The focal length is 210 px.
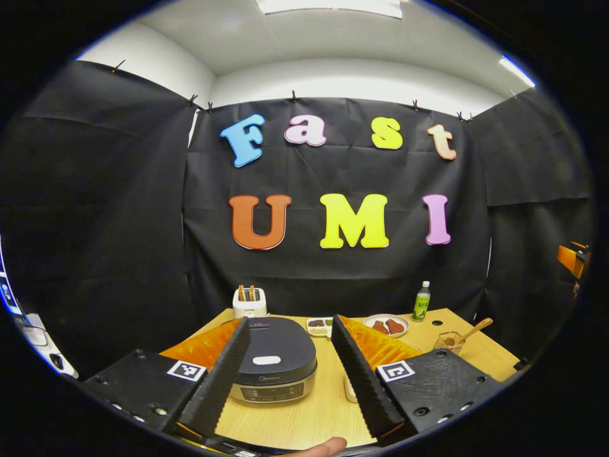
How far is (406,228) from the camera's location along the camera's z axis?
35.60 inches

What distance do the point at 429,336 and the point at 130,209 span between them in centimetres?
134.5

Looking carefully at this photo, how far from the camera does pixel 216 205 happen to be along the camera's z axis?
0.96 m

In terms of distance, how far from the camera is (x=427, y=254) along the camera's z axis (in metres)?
0.88

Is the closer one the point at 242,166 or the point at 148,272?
the point at 148,272

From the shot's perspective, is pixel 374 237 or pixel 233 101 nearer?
pixel 374 237

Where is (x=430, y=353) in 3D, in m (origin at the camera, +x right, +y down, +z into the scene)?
(0.061, 0.067, 0.064)

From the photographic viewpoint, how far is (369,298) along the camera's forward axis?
904mm

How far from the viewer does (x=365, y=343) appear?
0.318ft

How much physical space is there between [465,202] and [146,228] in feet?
5.30

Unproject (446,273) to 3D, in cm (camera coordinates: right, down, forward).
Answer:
(74.5, 26.4, 84.8)

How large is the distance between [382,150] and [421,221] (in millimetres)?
454

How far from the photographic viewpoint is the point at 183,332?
2.682 ft

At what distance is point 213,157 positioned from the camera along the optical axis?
3.182 feet

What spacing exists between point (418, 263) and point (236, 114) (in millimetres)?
1377

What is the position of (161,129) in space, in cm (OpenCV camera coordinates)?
(-72.4, -58.0, 72.3)

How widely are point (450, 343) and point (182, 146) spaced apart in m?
1.51

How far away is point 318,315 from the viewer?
90.8 centimetres

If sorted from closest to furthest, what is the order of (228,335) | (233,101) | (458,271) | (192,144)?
1. (228,335)
2. (458,271)
3. (192,144)
4. (233,101)

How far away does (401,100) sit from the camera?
951 mm

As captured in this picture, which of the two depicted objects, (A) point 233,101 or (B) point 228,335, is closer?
(B) point 228,335

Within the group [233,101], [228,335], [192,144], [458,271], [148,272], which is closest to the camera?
[228,335]

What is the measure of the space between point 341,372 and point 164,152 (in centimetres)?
126.7
